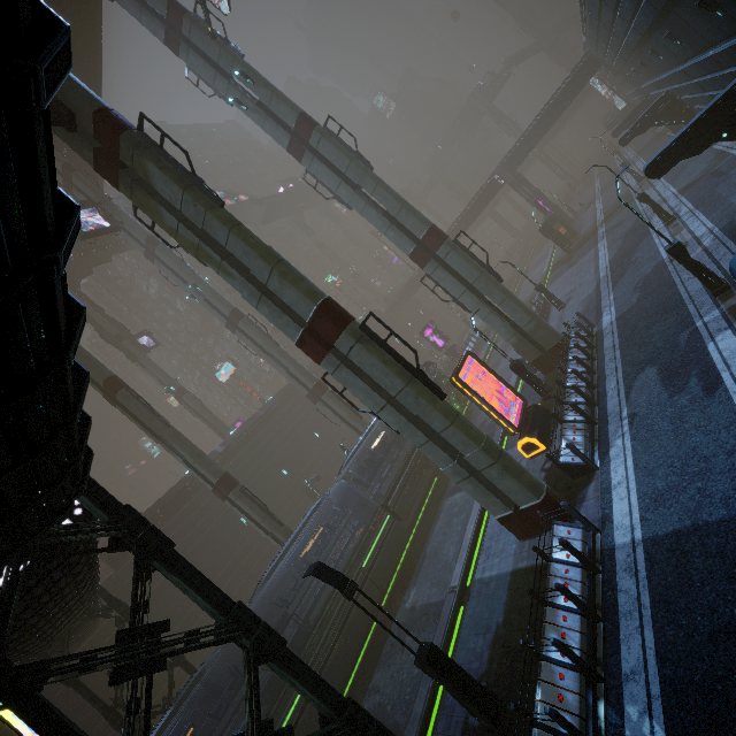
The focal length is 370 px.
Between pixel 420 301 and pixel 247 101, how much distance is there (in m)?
52.9

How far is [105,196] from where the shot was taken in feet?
97.6

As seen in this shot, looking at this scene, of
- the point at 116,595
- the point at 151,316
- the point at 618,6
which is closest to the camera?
the point at 618,6

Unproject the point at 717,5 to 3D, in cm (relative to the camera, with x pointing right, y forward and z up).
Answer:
(1021, 1077, 1061)

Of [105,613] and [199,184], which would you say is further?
[105,613]

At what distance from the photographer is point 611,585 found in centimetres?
882

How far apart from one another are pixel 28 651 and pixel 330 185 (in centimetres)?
2316

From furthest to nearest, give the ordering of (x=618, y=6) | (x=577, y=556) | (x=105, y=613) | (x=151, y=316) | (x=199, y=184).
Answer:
(x=151, y=316) > (x=618, y=6) > (x=105, y=613) > (x=199, y=184) > (x=577, y=556)

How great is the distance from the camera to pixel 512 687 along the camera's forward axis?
9047mm

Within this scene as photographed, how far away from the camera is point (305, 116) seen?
1920cm

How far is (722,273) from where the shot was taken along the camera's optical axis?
46.1 ft

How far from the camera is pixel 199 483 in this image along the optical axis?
33.8m

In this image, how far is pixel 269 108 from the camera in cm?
1970

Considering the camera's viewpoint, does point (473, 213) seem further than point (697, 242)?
Yes

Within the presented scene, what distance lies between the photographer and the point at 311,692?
736 centimetres

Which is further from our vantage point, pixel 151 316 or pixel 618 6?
pixel 151 316

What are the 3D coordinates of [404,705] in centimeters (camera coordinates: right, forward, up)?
(130, 1319, -1210)

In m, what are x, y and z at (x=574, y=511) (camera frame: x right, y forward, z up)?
(5.67, 10.11, -3.93)

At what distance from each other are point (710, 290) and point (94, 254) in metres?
54.9

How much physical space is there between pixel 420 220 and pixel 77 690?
1006 inches

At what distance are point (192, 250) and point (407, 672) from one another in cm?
1755

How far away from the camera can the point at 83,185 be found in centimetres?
2984

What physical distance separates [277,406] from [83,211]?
24808 mm
